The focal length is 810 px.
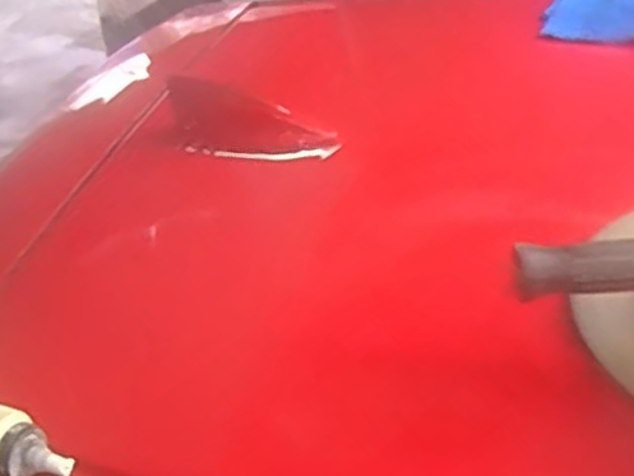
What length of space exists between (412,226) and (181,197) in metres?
0.23

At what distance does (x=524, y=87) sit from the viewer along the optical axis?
2.826 feet

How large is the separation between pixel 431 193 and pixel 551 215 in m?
0.10

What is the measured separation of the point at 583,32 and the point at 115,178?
54.9cm

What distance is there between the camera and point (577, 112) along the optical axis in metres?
0.82

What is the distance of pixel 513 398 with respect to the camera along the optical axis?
0.57 m

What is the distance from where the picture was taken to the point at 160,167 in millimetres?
824

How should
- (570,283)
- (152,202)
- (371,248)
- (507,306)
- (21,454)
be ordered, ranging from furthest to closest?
(152,202)
(371,248)
(507,306)
(21,454)
(570,283)

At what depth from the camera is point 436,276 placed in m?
0.65

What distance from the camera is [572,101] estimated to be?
2.745 feet

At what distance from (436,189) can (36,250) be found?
14.85 inches

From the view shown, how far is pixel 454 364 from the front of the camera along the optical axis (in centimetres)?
59.7

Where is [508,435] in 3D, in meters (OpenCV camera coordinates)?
(0.128, 0.133, 0.554)

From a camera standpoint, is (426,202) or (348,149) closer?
(426,202)

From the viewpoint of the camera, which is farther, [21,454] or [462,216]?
[462,216]

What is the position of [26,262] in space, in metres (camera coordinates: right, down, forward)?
(-0.277, 0.023, 0.754)

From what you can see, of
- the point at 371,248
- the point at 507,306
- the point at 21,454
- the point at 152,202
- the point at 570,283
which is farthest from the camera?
the point at 152,202

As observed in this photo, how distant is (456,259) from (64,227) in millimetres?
371

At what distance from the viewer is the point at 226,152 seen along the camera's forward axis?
0.82m

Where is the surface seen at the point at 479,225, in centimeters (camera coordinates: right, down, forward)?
(13.3, -1.0, 68.4)

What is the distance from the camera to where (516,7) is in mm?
1057

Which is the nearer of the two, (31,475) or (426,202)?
(31,475)

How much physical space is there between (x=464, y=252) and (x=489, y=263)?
0.02m
